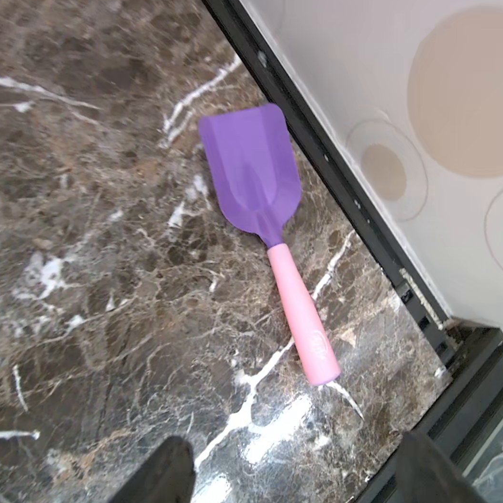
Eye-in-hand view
1. Say how far the tool tip is from the pink handle located at 314,349.
I estimate 14 cm.
2. Where does the purple shovel located at 244,138 sit laterally compared with the fingertips?
About 4 cm to the left.
3. How far past the fingertips, in the pointing direction, is the purple shovel located at 244,138?
19 cm along the approach axis.
4. how far is the purple shovel located at 244,138 off the gripper line vertically in the hand cam
6 cm up relative to the gripper axis.
